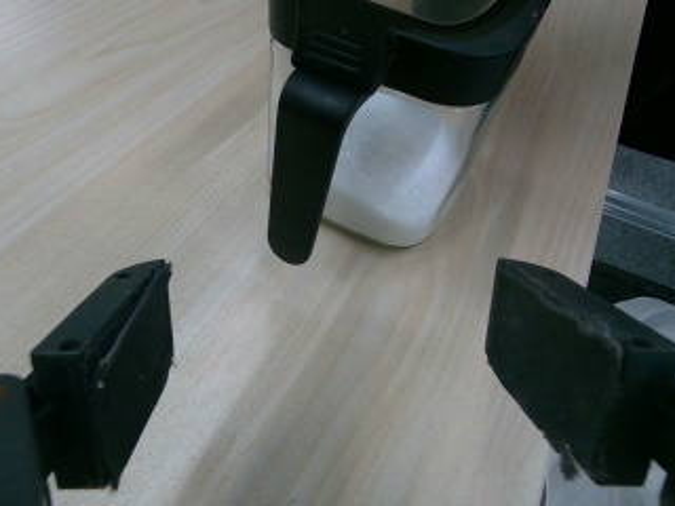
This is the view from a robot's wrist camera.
Depth reading at the spot at pixel (228, 74) (centimeters)? Leave out the unit.
24.3
distance from camera to the black handle at (302, 171) (centimeters)? Leave out the unit.
12.7
In this picture, how far from the camera is the spot at pixel (163, 91) (centimeters)? Leave out the unit.
22.7
how far between the black handle at (302, 171) and the spot at pixel (448, 399)
Give it in centimeters. Leave out the unit.
8.5
Out of the spot at pixel (43, 140) and the spot at pixel (517, 357), which is closer in?
spot at pixel (517, 357)
please estimate depth for the spot at pixel (448, 399)
Give it in centimeters. Leave out the unit.
14.9
How far into the scene is the spot at pixel (264, 135), counting from the camera (centimeters)? Leave out the unit.
21.6
